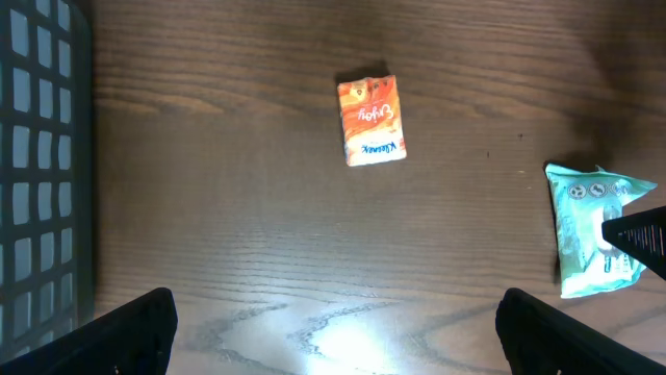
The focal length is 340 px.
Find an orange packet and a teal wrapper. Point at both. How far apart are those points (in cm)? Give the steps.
Orange packet: at (368, 95), depth ≈ 29.5 cm
Teal wrapper: at (599, 270), depth ≈ 29.9 cm
Gap across the image ≈ 25.8 cm
Depth gap = 29.9 − 29.5 = 0.4 cm
Distance = √(gap across the image² + depth gap²) = √(25.8² + 0.4²) = 25.8 cm
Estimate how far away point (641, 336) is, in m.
0.343
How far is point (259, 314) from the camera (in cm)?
32.4
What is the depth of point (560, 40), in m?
0.332
